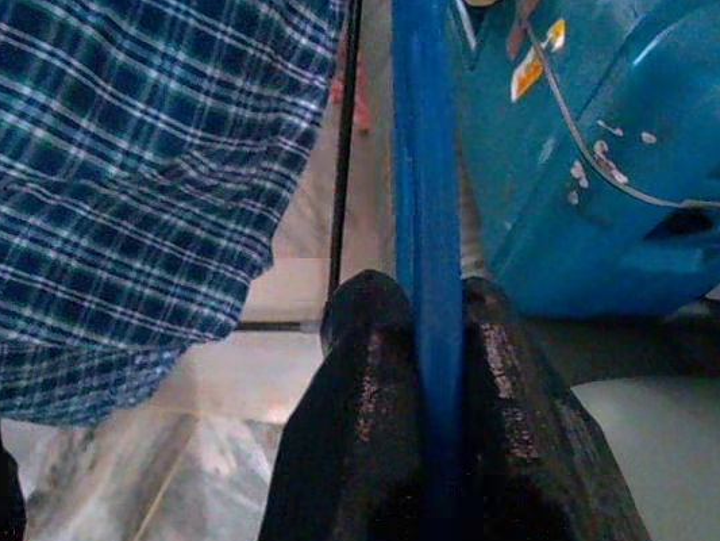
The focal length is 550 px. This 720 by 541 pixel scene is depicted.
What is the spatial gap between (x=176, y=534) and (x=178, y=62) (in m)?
0.66

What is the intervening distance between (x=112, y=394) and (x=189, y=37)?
9.75 inches

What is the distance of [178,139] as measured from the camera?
259 mm

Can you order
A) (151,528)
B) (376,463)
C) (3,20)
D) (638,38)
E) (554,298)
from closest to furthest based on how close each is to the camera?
(376,463) < (3,20) < (638,38) < (554,298) < (151,528)

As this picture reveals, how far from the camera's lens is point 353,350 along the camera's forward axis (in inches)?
2.73

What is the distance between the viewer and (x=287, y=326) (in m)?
0.85

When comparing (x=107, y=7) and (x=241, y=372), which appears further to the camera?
(x=241, y=372)

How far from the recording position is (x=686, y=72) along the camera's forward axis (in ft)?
0.81

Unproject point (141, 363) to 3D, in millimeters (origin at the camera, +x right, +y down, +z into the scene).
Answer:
(-147, 63, 368)

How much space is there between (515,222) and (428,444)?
1.117ft

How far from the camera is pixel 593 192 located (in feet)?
0.98

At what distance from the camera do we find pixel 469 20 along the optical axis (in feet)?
1.51

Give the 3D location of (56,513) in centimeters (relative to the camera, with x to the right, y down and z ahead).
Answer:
(-39.6, 31.7, 71.4)

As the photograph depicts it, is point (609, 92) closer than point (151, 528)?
Yes

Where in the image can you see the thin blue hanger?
(423, 160)

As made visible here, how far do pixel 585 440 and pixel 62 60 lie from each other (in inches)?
9.00

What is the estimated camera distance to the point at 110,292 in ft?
0.94

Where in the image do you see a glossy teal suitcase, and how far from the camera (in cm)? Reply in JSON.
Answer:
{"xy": [618, 131], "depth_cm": 27.7}

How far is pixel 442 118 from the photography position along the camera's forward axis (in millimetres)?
78
